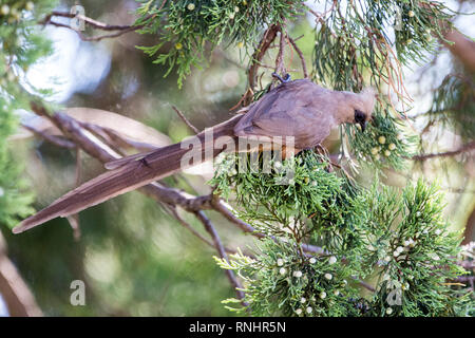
Judging by the image, how wide do you think the dry brown branch @ x=221, y=252 is in cm? 0.7
How long is the gray bird @ x=253, y=120 please in cm? 29.8
How far does the dry brown branch @ x=221, y=252 sit from the gray bird @ x=253, y=120 in cm? 21.0
